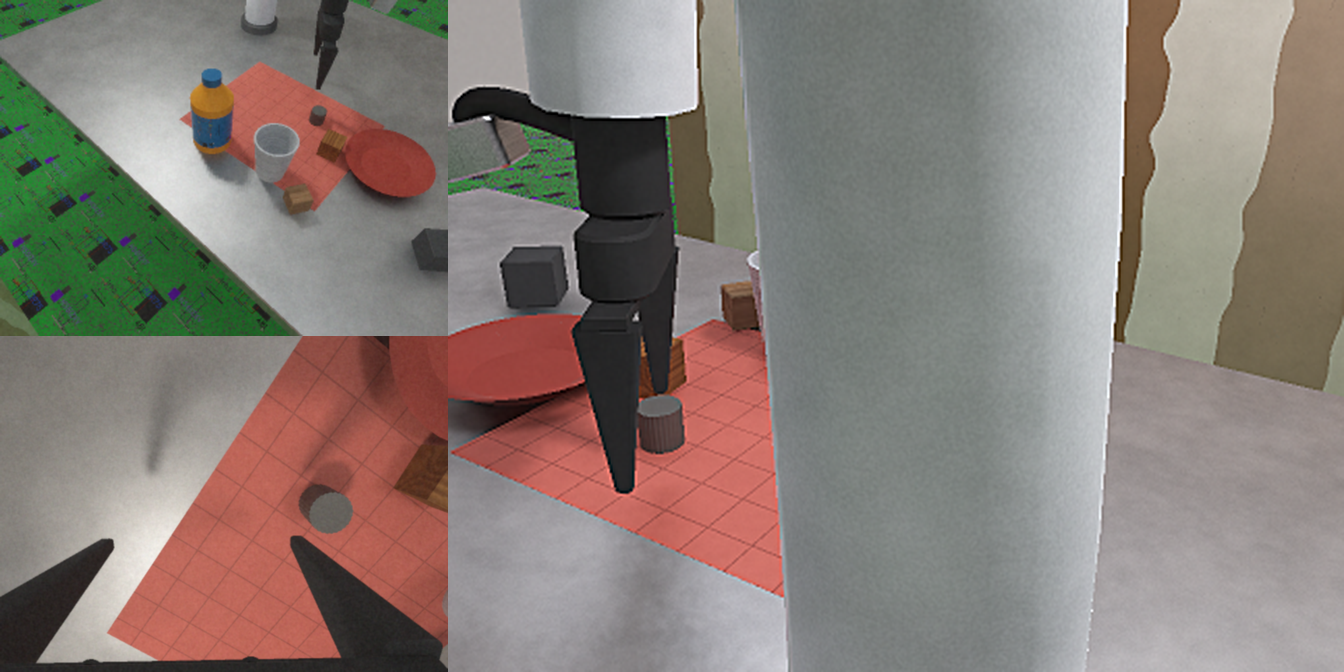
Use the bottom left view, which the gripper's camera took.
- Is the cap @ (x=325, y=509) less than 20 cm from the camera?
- yep
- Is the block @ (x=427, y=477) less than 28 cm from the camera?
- yep
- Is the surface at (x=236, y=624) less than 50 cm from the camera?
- yep
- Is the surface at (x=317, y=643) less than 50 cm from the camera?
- yep
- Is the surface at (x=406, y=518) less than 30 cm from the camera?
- yep
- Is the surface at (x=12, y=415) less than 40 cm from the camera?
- yep
